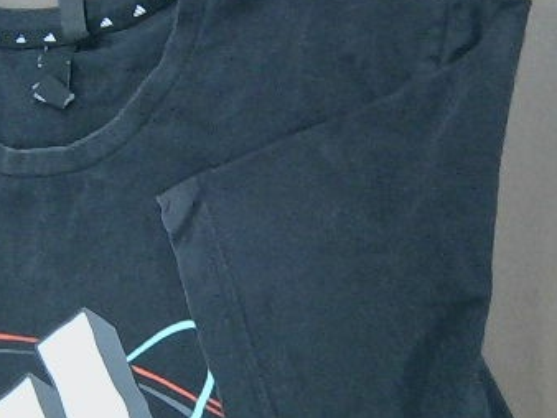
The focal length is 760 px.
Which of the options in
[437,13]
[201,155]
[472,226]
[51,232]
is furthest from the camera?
[51,232]

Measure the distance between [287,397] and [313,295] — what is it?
0.164ft

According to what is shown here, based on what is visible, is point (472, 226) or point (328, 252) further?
point (328, 252)

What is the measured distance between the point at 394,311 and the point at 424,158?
0.230ft

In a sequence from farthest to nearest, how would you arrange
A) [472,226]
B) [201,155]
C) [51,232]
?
[51,232], [201,155], [472,226]

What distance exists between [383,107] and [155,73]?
0.408ft

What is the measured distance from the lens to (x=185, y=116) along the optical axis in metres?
0.40

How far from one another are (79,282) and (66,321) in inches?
0.91

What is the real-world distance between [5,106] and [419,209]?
0.25 metres

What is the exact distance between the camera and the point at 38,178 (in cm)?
42.4

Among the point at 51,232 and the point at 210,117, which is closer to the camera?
the point at 210,117

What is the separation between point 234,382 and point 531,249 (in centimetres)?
15.1

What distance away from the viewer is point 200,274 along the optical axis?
386 mm

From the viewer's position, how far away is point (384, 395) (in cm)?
33.8

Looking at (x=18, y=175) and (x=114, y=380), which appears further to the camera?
(x=18, y=175)

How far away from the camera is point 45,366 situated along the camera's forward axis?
41.4 centimetres

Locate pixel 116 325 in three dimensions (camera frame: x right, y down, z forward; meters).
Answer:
(-0.087, 0.062, 0.402)

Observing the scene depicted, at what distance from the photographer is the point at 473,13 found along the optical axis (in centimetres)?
34.7

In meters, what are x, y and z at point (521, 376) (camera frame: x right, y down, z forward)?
(0.105, 0.073, 0.332)

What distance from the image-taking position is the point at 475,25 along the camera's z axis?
346 mm

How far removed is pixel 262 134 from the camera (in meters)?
0.38

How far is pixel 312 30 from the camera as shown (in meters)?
0.38

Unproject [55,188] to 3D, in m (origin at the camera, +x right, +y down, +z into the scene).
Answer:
(-0.124, -0.011, 0.421)
